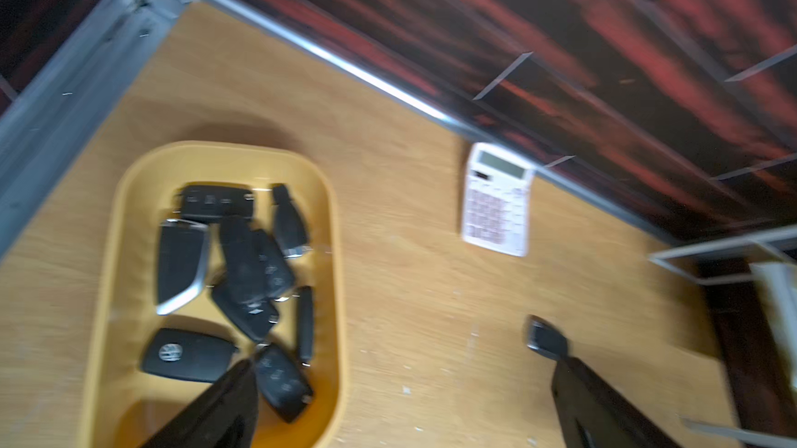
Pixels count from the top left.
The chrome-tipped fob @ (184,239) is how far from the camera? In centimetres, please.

28.6 centimetres

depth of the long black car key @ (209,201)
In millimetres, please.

309 millimetres

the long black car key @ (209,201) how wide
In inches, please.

1.4 inches

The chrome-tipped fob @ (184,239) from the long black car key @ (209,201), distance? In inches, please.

1.6 inches

